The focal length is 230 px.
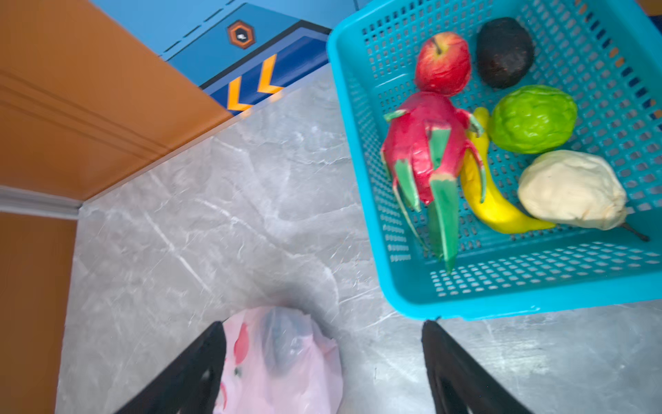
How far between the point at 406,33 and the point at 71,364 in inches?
37.21

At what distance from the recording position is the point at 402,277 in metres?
0.24

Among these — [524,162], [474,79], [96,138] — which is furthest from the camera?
[96,138]

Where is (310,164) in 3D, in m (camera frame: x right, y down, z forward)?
(-0.023, -0.060, 0.411)

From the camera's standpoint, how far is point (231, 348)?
28.9 cm

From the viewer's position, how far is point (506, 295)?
7.35 inches

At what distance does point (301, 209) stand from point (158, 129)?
0.40m

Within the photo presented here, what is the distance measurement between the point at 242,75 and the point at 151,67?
15.0 centimetres

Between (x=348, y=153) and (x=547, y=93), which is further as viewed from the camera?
(x=348, y=153)

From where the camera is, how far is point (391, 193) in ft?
1.02

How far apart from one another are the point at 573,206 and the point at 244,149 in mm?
487

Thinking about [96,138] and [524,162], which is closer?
[524,162]

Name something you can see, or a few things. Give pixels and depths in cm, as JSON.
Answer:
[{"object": "bag", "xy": [279, 358], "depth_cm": 26.5}, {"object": "cream fruit", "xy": [569, 190], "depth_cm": 21.4}, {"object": "teal basket", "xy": [370, 186], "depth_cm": 25.2}, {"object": "dragon fruit", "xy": [422, 150], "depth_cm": 24.6}]

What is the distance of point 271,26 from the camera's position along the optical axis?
0.39 m

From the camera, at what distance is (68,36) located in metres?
0.34

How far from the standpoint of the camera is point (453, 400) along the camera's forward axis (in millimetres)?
77

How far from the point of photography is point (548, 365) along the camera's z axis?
0.24 metres

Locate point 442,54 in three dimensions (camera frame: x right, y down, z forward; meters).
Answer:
(0.149, -0.170, 0.289)
